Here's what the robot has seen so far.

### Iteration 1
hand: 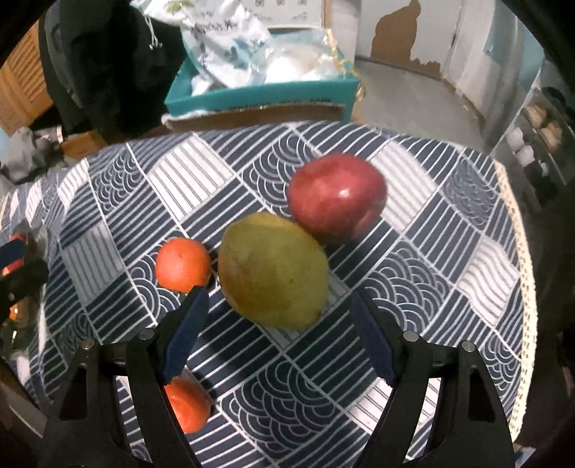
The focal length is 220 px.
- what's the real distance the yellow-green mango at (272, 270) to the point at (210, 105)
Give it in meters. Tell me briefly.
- Straight line: 0.342 m.
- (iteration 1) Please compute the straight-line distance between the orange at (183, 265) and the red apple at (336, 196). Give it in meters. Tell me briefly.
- Roughly 0.113 m in a straight line.

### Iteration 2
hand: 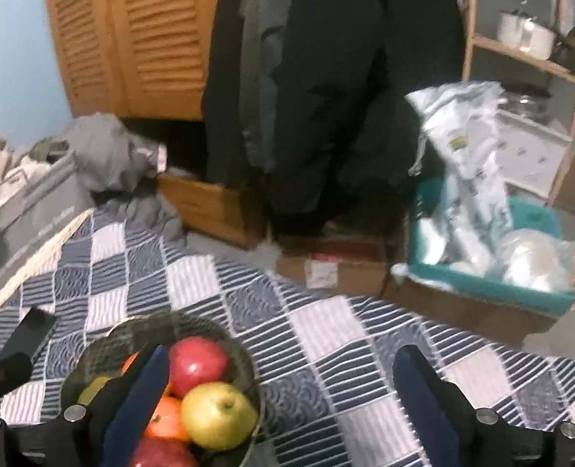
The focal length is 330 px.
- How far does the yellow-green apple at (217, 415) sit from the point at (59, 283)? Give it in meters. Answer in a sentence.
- My estimate is 0.402 m.
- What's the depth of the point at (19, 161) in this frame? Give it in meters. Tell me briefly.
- Around 0.580 m.
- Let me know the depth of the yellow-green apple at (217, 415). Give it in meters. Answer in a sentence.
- I'd estimate 0.239 m.
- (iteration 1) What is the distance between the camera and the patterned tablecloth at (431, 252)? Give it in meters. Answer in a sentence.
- I'd say 0.172 m.
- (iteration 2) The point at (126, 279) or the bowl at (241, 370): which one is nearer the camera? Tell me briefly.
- The bowl at (241, 370), it seems.
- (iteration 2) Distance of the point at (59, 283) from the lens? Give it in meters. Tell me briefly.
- Depth: 0.453 m.
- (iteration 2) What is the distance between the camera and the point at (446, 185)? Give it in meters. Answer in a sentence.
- That's 0.518 m.
